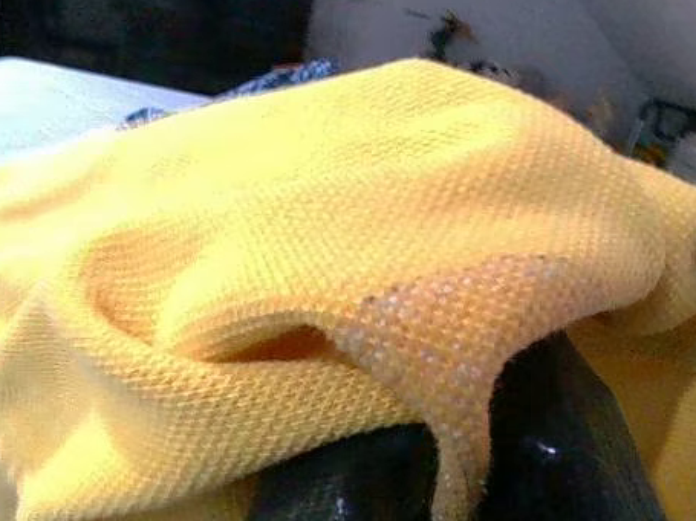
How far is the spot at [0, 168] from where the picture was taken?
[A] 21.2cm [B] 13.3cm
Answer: B
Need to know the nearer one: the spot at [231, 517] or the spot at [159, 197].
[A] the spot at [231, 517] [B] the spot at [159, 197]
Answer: A
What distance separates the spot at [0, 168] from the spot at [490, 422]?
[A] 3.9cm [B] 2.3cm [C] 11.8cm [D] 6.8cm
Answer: C
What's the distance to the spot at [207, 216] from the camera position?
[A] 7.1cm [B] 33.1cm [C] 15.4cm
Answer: A
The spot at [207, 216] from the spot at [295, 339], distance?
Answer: 2.0cm
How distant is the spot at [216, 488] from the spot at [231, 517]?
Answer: 1.2cm
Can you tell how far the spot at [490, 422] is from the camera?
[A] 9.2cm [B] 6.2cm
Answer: B
